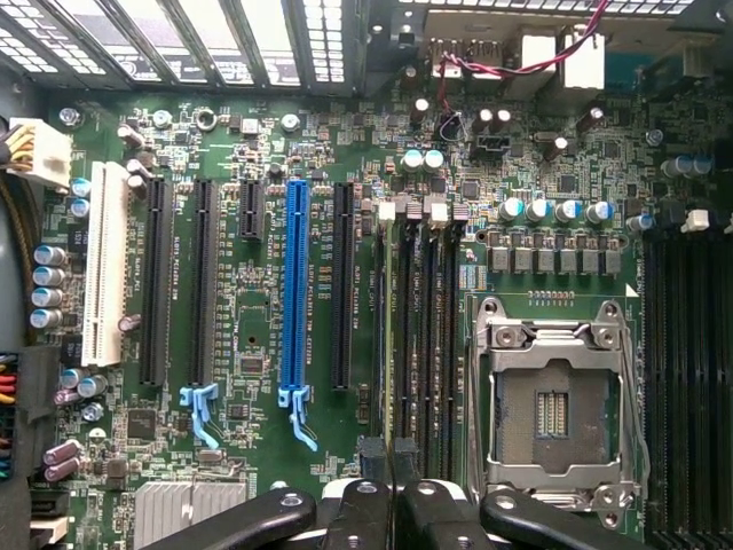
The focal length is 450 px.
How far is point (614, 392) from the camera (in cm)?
20.3
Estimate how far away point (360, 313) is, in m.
0.204
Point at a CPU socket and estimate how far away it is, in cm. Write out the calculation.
Location: (556, 401)
Edges: (483, 413), (637, 411)
Apparent size = √((637 − 483)² + (413 − 411)²) = 154 px
Actual size ≈ 7.1 cm
Distance from the camera = focal length × actual size ÷ apparent size = 450 × 7.1 ÷ 154 = 20.7 cm
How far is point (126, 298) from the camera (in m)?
0.200
